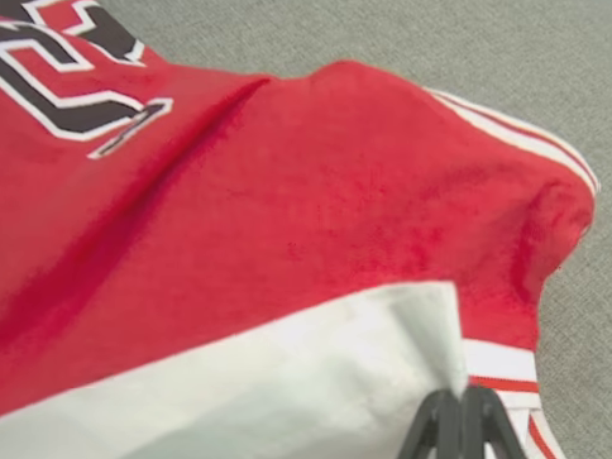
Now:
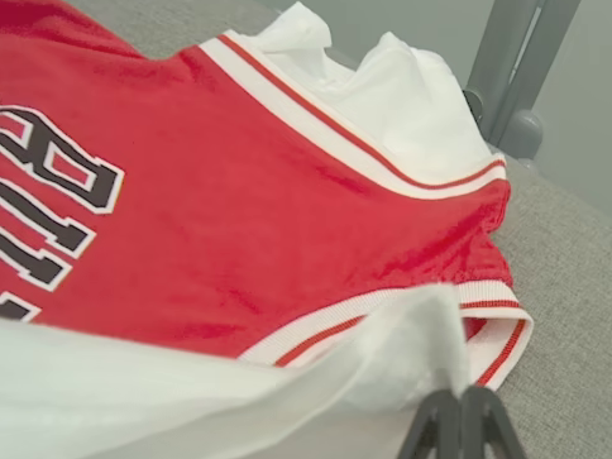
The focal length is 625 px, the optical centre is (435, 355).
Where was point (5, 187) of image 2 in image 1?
moved
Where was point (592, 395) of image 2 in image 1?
out of view
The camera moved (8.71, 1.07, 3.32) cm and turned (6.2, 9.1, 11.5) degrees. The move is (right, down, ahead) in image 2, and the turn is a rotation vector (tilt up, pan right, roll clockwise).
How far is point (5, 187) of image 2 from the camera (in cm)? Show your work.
Same point in image 1: it moved, so can't triangulate
Depth ≈ 19.9 cm
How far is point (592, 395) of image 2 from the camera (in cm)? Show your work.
Same point in image 1: out of view, so can't triangulate
Depth ≈ 24.2 cm
